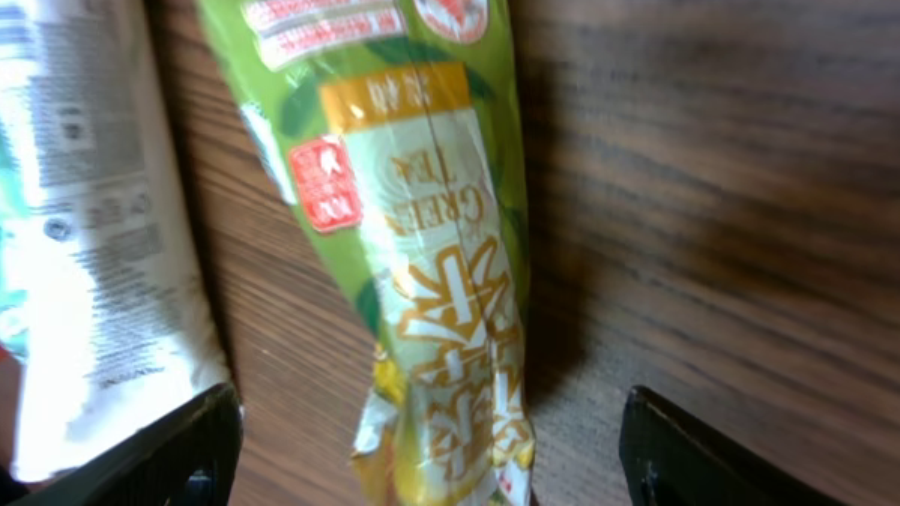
1. How far do I shift left or right to line up with the packet near 364,48? Give it in centimetres. Just the number. Count right as positive.
-1.1
2. If the end effector travels 0.79 centimetres straight along where it's pointed, does it stop short of the packet near 364,48?
yes
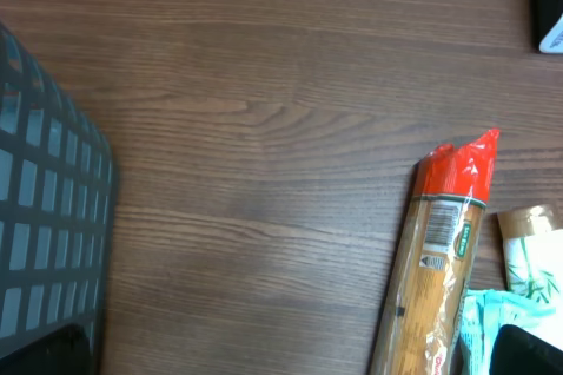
3. How far do I shift left or right to line up with the gold cap? Give it in centimetres. Just the number. Use signs: + is right.
21.9
4. If the end effector travels 10 centimetres straight along where it's pointed, does it stop short of the gold cap?
yes
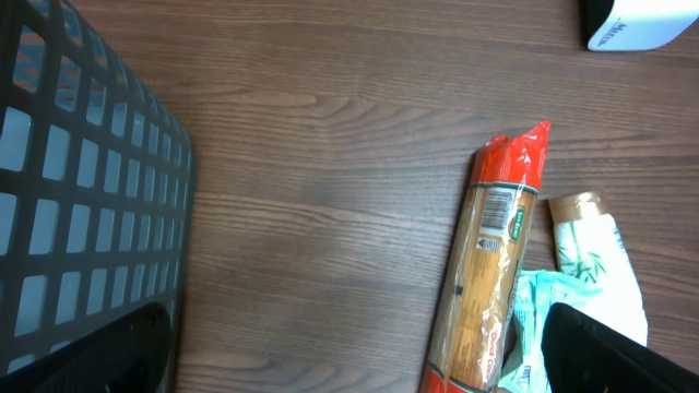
5. How far do I shift left or right to line up with the white barcode scanner? Give it in centimetres. Just the number. Positive means right.
28.4
6. If the end effector travels 60 centimetres straight along where it's pointed, does it stop short of the white barcode scanner?
no
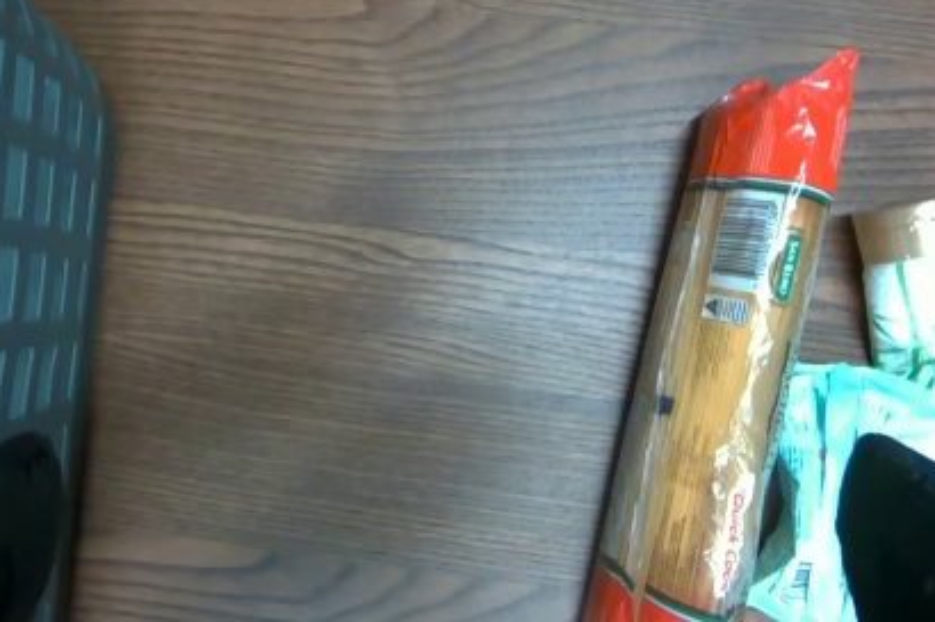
7. How far do I shift left or right to line up with the gold cap? Give it in centimetres. Just the number. Use signs: + is right.
22.0
8. If the end effector travels 30 centimetres straight along where it's pointed, does it stop short of the gold cap?
no
